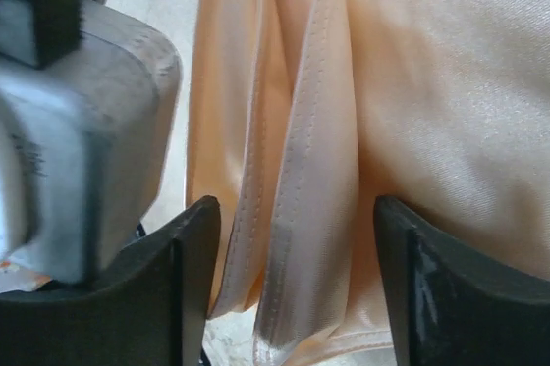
> Check the distance from my fingertips to the cloth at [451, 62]. Roughly is fine.
Estimated at 0.07 m.
